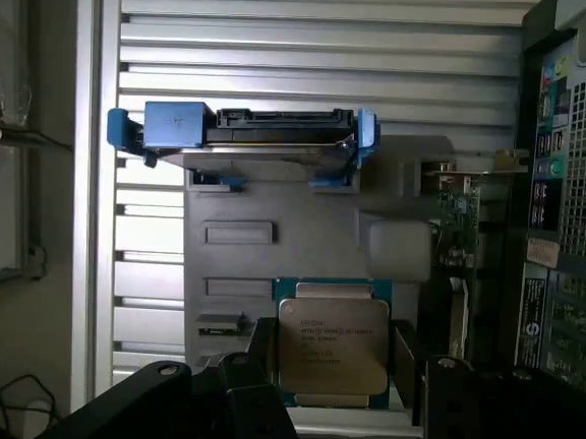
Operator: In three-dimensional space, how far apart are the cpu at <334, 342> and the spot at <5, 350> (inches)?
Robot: About 57.3 in apart.
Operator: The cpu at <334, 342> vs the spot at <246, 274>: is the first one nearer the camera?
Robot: yes
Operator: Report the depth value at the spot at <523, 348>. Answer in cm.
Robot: It's about 30.8 cm away.
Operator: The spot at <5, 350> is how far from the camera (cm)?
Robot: Depth: 123.3 cm.
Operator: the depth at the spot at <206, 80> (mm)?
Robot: Depth: 332 mm.
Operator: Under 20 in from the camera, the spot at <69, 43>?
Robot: no
